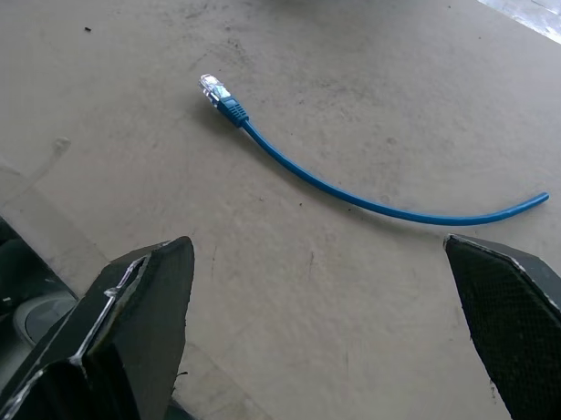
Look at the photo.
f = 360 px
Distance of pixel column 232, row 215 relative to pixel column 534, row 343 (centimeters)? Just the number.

14

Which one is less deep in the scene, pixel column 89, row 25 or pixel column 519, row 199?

pixel column 519, row 199

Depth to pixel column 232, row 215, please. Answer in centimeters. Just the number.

19

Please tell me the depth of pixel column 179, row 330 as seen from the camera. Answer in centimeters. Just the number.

9

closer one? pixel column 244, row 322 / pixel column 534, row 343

pixel column 534, row 343

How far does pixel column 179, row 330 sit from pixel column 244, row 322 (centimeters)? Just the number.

8

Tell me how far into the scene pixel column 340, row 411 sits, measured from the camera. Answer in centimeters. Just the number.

15

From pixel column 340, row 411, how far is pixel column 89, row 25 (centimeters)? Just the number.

28

